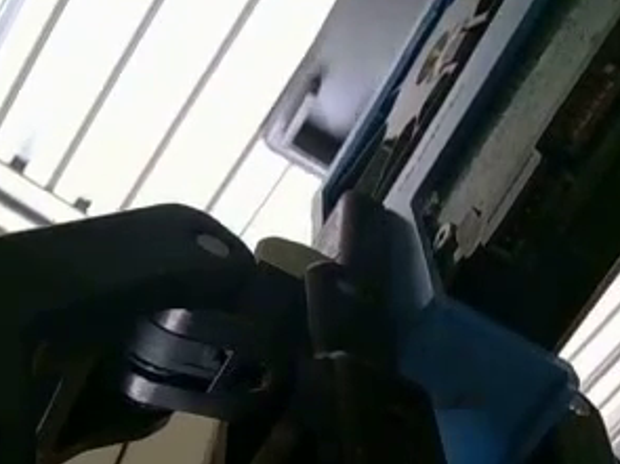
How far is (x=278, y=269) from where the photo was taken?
121mm

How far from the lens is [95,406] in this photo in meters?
0.101

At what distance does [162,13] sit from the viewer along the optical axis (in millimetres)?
451

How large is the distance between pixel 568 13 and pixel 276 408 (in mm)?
78

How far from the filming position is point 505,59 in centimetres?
14.4

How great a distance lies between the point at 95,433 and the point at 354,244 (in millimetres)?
51

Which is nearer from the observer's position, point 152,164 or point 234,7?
point 234,7

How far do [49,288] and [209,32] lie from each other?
37.9 cm

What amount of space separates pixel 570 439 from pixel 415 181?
2.31 inches

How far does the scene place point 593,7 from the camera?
0.412 feet

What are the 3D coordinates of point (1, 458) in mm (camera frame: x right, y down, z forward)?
(-25, 19, 69)

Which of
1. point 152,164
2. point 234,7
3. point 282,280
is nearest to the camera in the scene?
point 282,280

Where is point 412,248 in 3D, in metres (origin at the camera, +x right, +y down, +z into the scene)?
(0.016, 0.003, 0.132)

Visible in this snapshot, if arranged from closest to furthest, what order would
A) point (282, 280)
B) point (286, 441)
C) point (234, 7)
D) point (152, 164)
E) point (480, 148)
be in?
1. point (286, 441)
2. point (282, 280)
3. point (480, 148)
4. point (234, 7)
5. point (152, 164)

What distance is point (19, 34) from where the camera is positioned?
18.16 inches

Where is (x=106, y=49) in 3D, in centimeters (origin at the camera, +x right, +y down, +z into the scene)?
(-10.6, -9.6, 46.0)

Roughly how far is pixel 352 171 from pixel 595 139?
3.92 inches

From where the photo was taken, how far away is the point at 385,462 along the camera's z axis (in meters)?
0.081

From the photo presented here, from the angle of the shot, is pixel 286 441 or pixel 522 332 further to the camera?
pixel 522 332

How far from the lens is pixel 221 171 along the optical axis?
1.569ft

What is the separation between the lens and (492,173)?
0.433 ft

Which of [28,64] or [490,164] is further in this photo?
[28,64]

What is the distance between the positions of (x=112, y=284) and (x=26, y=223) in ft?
1.397
